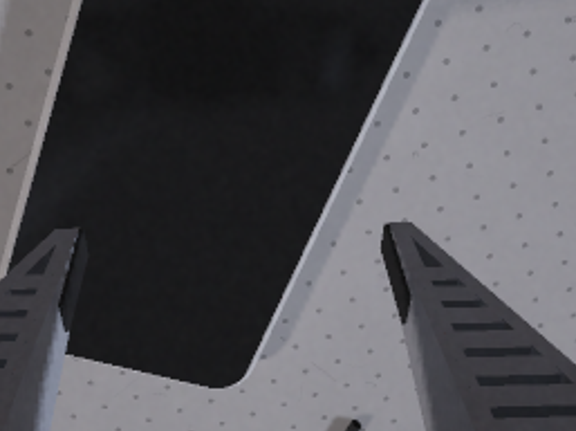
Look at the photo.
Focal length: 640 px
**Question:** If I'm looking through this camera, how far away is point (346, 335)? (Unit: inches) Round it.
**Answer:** Approximately 7 in.

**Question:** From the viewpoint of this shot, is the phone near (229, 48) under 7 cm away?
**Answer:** No.

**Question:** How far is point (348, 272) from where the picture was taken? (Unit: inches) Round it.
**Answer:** Approximately 7 in.

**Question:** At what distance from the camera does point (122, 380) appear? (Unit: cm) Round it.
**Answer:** Approximately 19 cm.

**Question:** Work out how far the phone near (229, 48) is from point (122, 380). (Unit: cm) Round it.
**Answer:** Approximately 10 cm.

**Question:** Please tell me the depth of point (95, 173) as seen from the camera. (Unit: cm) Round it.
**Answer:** Approximately 14 cm.

